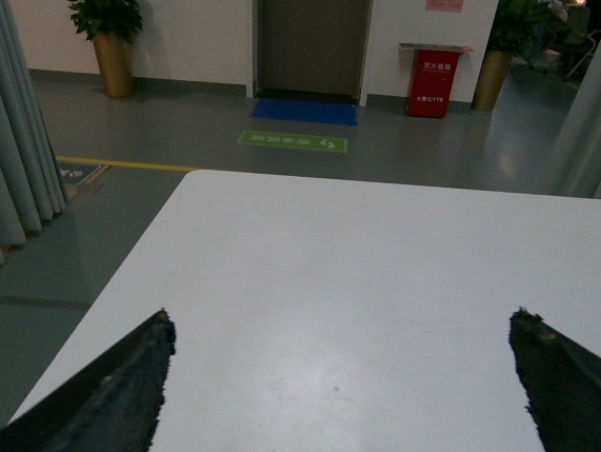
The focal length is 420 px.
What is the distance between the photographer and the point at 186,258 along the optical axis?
20.24 inches

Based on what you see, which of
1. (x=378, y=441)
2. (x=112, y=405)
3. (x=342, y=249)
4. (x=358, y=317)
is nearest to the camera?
(x=112, y=405)

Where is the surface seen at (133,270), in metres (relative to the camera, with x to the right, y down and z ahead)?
(-0.195, 0.052, 0.487)

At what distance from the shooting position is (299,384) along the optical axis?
350 millimetres

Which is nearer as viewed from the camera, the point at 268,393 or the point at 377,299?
the point at 268,393

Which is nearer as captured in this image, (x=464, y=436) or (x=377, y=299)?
(x=464, y=436)

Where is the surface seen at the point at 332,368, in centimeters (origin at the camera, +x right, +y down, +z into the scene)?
(2.8, 12.6, 36.8)

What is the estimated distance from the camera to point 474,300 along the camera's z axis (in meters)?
0.470

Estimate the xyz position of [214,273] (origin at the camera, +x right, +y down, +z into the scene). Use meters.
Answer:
(-0.101, 0.056, 0.490)

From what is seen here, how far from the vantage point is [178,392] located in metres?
0.336

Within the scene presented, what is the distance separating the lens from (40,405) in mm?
68

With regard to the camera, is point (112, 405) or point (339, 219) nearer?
point (112, 405)

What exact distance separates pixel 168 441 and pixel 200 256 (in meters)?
0.255

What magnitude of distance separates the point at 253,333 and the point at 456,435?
0.196m

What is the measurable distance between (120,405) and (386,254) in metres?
0.495

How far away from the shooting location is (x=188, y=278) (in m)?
0.479

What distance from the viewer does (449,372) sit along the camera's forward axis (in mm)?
370

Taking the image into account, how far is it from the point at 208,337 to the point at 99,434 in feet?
1.113

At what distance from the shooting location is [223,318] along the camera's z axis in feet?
1.381

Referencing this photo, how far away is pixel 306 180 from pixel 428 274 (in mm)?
304

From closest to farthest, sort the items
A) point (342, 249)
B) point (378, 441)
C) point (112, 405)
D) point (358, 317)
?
point (112, 405)
point (378, 441)
point (358, 317)
point (342, 249)

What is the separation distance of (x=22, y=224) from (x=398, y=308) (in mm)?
1587

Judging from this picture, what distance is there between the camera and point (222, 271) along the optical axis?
495 mm
